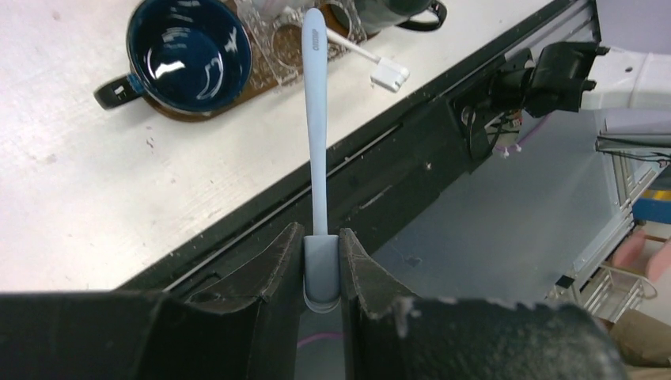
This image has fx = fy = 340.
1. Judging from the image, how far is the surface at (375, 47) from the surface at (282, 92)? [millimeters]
145 mm.
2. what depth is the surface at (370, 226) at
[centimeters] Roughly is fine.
49 cm.
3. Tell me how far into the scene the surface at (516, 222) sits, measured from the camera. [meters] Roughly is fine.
0.65 m.
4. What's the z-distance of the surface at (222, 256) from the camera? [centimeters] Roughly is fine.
40 cm.
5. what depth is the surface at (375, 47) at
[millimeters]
452 mm.
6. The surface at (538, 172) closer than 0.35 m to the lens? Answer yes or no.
No.
